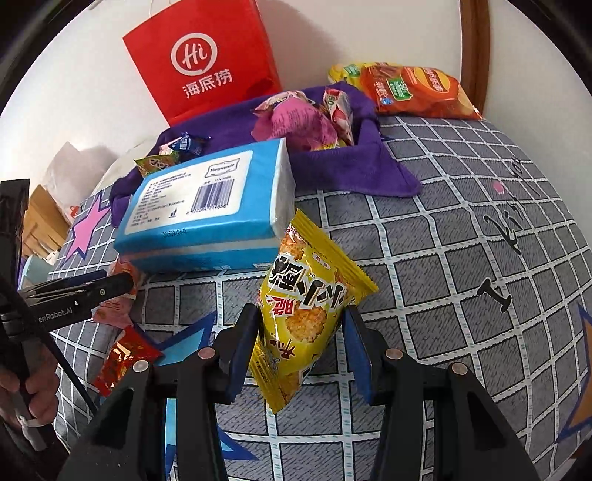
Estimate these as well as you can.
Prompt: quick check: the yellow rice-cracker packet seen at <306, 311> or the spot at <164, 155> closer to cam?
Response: The yellow rice-cracker packet seen at <306, 311> is closer to the camera.

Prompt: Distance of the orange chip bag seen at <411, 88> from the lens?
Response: The camera is 9.3 in from the orange chip bag seen at <411, 88>.

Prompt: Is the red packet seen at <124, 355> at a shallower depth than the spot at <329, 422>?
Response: no

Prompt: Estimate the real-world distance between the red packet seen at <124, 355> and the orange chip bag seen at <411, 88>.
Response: ~17.7 in

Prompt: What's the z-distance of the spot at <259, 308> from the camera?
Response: Maybe 4.1 in.

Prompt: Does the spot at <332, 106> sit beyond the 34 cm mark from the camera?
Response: no

